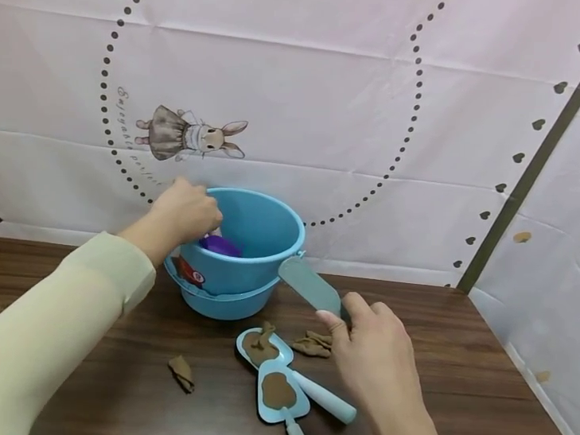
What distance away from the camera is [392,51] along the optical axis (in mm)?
590

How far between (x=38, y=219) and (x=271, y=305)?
45.8 centimetres

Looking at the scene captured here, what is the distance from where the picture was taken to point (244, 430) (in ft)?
1.584

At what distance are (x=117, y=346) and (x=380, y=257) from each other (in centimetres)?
51.8

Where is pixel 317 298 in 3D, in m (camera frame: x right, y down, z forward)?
(0.029, 0.100, 0.434)

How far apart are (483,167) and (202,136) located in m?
0.481

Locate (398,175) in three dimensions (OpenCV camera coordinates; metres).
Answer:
(0.185, -0.080, 0.698)

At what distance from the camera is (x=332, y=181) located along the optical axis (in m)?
0.691

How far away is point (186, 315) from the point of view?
23.95 inches

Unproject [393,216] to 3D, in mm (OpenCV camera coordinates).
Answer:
(189, -2, 744)

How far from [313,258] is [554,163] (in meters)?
0.424

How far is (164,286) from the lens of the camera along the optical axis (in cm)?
63.0

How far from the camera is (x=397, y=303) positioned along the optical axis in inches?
31.46

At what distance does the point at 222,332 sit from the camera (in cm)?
59.5

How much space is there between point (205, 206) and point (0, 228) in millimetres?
466

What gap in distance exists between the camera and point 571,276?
2.002 ft

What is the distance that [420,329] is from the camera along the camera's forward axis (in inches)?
28.75

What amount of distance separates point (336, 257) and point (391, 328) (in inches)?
15.53
